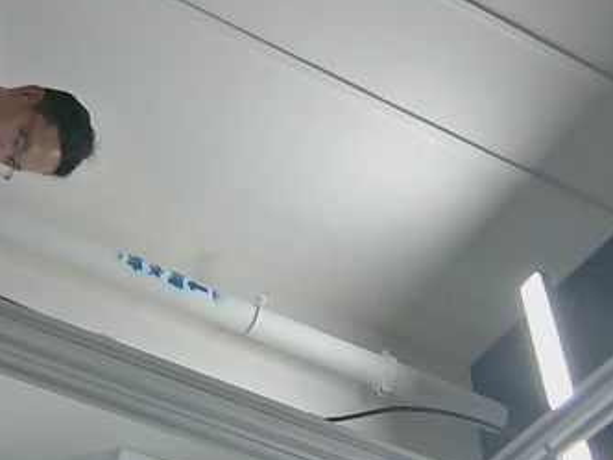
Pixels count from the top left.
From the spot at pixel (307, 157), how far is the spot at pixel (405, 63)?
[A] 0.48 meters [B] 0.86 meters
[A] 0.48 meters
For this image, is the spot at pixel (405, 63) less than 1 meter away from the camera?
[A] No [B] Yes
[A] No
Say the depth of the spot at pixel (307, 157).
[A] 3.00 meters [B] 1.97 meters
[A] 3.00 meters
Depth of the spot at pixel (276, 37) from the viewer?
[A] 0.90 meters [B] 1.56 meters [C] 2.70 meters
[C] 2.70 meters
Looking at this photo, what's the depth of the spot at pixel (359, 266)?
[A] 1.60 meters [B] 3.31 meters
[B] 3.31 meters
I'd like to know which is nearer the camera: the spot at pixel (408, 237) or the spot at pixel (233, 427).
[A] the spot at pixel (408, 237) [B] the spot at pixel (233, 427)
[B] the spot at pixel (233, 427)
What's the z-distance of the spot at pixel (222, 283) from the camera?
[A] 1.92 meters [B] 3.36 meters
[B] 3.36 meters
